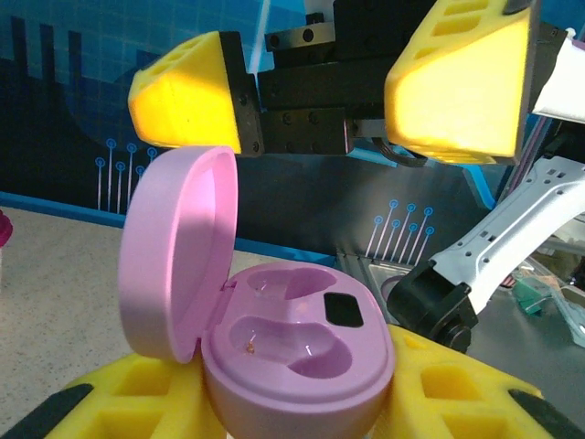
the lilac charging case at pixel (292, 351) camera range: 7.2cm
the spot at (309, 140)–the spot at (448, 13) distance: 9.4cm
the spot at (207, 354) distance from viewpoint: 6.7cm
the spot at (448, 13) distance to camera: 9.7cm
true distance the lilac charging case at pixel (292, 351) to the spot at (217, 59): 13.9cm
